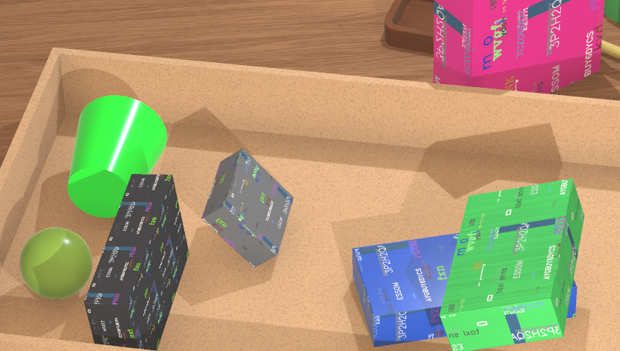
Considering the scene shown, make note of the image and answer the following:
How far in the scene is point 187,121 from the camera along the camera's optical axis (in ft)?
7.79

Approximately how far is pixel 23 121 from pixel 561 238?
0.53 m

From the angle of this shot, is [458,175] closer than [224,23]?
Yes

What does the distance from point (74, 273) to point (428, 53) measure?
19.33 inches

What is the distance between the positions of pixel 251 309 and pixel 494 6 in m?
0.37

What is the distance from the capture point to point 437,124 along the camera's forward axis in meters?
2.32

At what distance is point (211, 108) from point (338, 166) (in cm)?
13.8

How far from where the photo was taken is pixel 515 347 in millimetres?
2131

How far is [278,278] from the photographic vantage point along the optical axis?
220.6cm

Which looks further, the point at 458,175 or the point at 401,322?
the point at 458,175

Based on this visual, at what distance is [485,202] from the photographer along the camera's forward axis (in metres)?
2.15

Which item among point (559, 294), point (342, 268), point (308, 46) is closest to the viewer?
point (559, 294)

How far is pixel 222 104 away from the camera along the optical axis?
2.35m

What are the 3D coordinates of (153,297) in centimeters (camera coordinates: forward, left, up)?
(212.1, 13.5, -10.6)

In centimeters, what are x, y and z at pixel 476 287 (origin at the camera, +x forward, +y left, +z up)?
(204.5, -13.8, -9.3)

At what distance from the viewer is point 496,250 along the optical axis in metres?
2.08

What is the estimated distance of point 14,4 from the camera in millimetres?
2541

